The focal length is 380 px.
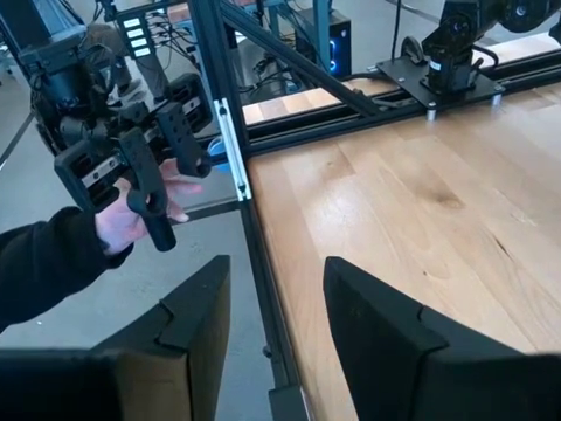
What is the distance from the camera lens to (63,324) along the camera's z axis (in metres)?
1.45

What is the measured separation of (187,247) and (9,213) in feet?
4.08

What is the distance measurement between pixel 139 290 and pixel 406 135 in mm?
1308

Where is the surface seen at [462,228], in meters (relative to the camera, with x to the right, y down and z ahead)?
(0.203, 0.020, 0.445)

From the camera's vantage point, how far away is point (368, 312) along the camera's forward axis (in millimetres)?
79

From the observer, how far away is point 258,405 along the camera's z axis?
1.15 meters

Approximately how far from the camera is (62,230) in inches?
13.41

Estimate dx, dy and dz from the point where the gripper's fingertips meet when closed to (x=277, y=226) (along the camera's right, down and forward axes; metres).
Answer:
(-0.005, 0.002, 0.379)

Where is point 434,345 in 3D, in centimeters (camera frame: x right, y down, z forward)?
(2.4, 2.2, 6.3)

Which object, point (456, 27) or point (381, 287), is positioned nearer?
point (381, 287)

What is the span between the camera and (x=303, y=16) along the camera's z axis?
6.891 feet

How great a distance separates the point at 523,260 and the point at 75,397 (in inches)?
17.87

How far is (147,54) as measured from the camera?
1.71 meters

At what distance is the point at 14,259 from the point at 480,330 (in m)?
0.43

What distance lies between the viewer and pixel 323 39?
184.3cm

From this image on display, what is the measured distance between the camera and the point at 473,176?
510mm

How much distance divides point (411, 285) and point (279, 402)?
193mm

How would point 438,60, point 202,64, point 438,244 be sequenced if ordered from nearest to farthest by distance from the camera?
point 438,244
point 202,64
point 438,60

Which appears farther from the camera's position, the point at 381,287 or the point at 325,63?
the point at 325,63

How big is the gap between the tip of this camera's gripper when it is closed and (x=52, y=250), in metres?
0.31

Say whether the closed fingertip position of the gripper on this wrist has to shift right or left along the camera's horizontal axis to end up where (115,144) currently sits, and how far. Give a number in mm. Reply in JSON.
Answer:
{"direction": "left", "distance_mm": 127}

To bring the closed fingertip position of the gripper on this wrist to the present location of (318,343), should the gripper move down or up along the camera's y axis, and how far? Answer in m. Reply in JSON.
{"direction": "down", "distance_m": 0.107}

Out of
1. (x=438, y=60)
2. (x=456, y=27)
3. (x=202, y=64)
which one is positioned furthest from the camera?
(x=438, y=60)

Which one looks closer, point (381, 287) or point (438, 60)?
point (381, 287)

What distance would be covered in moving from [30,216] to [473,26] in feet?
7.45

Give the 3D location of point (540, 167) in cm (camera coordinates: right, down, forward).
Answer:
(32.4, -5.4, 50.4)

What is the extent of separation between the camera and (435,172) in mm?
525
